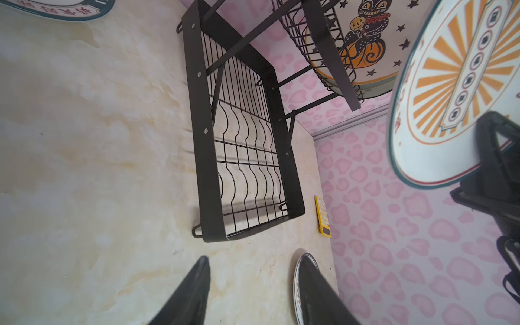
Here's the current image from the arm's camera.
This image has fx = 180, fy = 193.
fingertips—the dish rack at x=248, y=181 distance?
roughly 31.3 centimeters
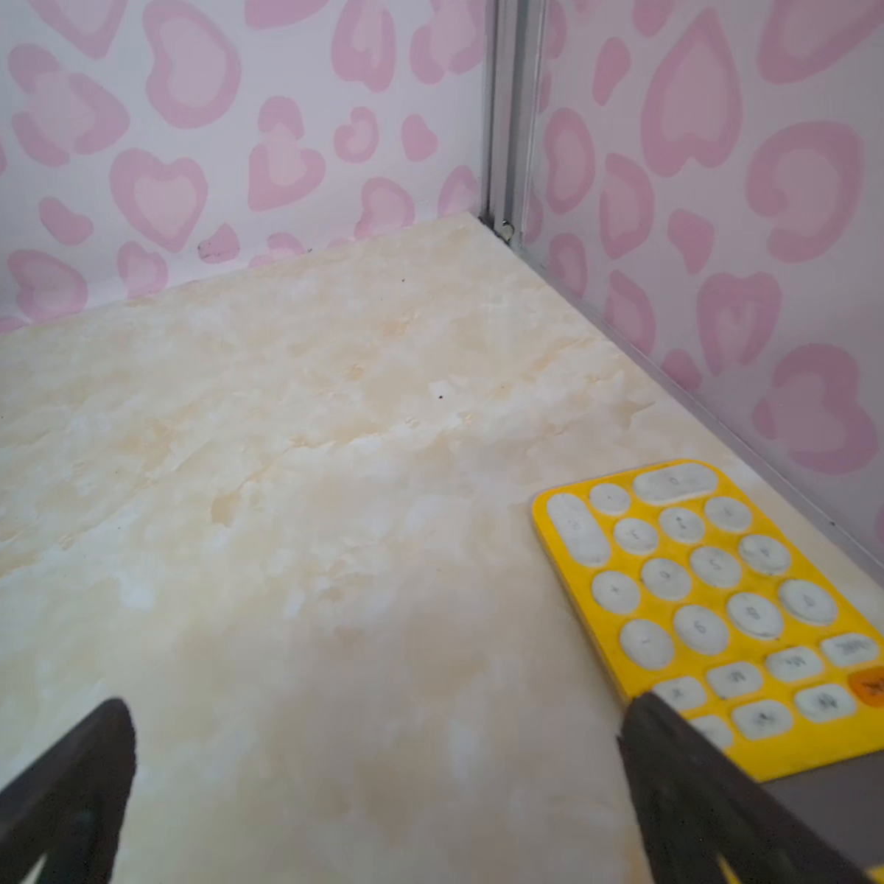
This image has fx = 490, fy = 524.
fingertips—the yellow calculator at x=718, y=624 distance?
roughly 14.1 centimeters
